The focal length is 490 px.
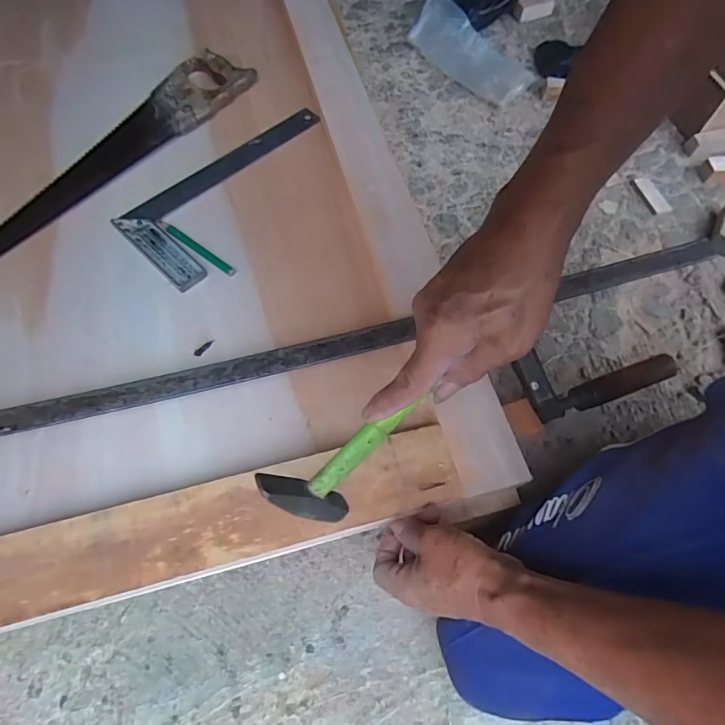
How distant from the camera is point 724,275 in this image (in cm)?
73.6

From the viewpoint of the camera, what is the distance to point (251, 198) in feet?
2.202

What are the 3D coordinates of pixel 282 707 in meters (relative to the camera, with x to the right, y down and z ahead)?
(-0.077, 0.332, 0.468)

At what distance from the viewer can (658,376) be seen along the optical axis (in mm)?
528

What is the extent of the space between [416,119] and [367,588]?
2.554 ft

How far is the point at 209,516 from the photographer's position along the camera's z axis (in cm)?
45.6

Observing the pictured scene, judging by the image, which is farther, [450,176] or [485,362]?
[450,176]

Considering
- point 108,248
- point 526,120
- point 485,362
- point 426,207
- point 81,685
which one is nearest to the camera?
point 485,362

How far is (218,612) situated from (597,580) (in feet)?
1.204

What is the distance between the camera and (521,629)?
1.028 feet

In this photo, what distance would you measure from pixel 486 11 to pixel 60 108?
0.819 meters

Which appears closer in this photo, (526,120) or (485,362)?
(485,362)

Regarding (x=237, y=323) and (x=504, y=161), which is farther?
(x=504, y=161)

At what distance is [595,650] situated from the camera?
0.271 metres

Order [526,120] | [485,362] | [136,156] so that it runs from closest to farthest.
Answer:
[485,362], [136,156], [526,120]

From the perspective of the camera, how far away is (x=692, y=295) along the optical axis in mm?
729

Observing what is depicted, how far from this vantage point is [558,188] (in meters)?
0.272

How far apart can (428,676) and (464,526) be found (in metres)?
0.150

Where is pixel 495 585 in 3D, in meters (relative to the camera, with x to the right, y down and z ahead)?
(0.094, 0.157, 0.341)

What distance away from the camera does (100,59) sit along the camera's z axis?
80.4 centimetres

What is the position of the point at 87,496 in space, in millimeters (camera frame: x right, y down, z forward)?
(-281, 137, 496)

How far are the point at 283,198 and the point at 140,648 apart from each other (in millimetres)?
562

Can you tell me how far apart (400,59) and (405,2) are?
20.3 cm
